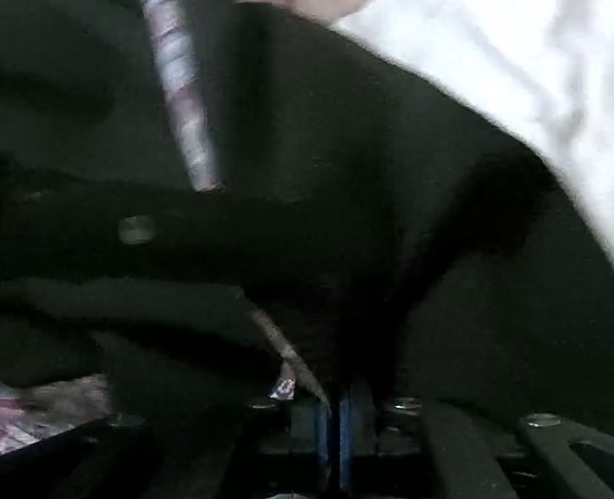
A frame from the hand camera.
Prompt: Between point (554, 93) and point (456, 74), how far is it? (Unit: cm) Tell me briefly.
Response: Close to 4.5 cm.

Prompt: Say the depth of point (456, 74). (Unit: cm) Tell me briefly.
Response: That's 26.8 cm.

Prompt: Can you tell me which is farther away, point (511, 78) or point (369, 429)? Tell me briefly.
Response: Point (511, 78) is further away.

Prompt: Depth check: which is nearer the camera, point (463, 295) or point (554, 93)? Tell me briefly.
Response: Looks like point (463, 295).

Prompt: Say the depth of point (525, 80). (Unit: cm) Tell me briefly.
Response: It's roughly 25.6 cm from the lens.

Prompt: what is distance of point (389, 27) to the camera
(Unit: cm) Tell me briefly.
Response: Point (389, 27) sits about 29.3 cm away.

